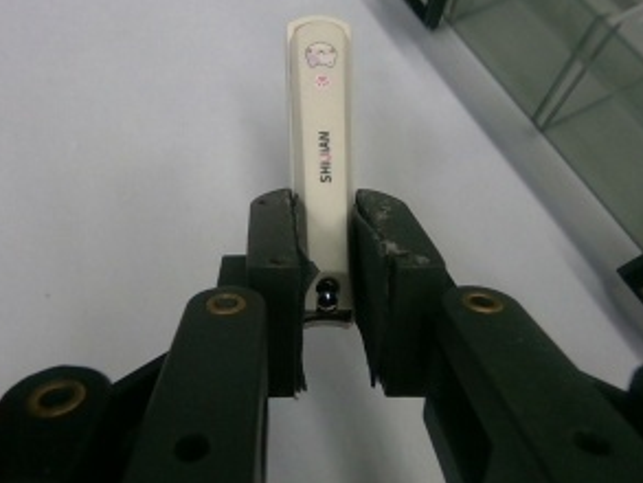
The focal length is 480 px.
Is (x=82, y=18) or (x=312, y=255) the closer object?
(x=312, y=255)

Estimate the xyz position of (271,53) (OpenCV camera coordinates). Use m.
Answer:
(-0.017, -0.063, 0.159)

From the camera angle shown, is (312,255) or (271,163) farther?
(271,163)

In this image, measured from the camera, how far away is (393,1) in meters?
0.17

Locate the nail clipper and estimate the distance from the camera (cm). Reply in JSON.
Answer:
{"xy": [321, 119], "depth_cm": 9.8}

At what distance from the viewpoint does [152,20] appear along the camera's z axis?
0.17 m

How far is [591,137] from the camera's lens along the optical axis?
128 millimetres

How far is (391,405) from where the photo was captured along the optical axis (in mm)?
120

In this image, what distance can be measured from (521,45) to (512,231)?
0.168 ft

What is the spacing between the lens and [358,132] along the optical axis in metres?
0.15

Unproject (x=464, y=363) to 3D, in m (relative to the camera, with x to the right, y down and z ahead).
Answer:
(0.019, 0.017, 0.066)

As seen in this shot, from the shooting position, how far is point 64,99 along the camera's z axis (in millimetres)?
154

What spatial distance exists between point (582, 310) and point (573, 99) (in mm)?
55

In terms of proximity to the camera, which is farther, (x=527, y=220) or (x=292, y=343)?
(x=527, y=220)

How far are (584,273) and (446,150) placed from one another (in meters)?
0.05

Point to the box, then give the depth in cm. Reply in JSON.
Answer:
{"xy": [635, 119], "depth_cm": 11.2}

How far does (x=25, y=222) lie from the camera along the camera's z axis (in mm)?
139

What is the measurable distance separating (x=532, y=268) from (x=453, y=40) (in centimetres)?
7.9

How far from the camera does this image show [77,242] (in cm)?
13.7
